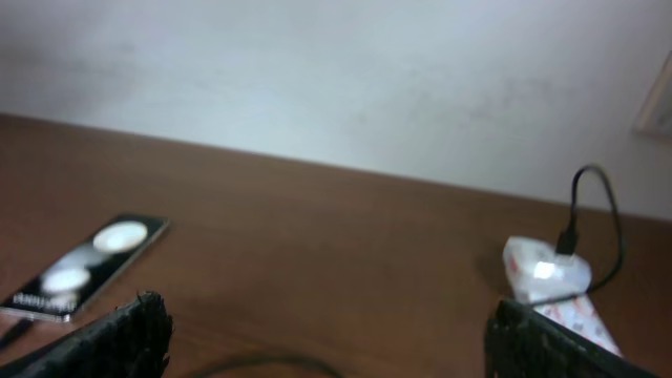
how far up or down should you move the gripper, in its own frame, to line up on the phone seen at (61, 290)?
down 15.3cm

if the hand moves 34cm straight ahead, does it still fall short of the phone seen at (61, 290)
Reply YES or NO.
NO

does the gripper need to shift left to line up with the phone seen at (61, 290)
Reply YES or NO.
YES

